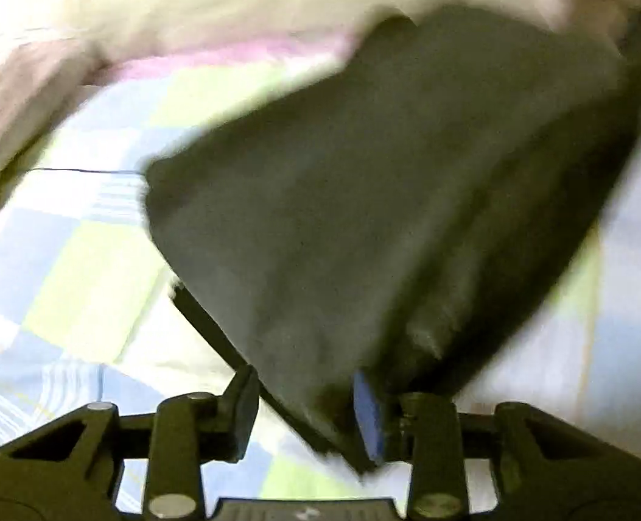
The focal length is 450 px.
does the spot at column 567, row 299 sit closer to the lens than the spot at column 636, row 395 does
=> nope
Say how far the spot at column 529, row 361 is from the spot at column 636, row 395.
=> approx. 0.081 m
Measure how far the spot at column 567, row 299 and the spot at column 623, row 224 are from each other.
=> approx. 0.089 m
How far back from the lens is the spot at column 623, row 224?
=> approx. 0.301 m
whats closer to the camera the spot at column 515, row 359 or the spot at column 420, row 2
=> the spot at column 515, row 359
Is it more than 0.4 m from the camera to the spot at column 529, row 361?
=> nope
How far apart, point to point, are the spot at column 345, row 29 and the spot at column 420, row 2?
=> approx. 0.091 m
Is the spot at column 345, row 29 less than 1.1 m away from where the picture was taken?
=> yep
